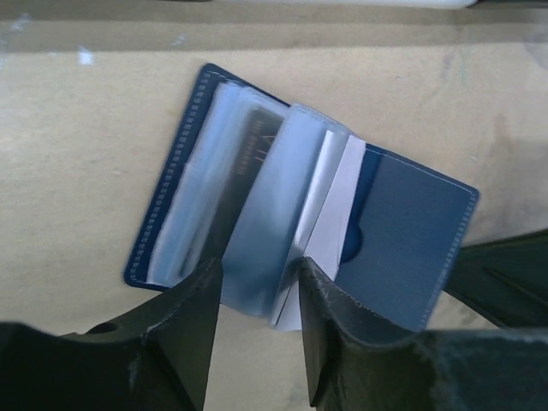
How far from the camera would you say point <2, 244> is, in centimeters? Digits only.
13.3

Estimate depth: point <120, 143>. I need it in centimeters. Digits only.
14.1

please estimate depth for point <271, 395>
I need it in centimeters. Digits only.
19.7

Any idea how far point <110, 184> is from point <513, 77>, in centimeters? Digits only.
24.9

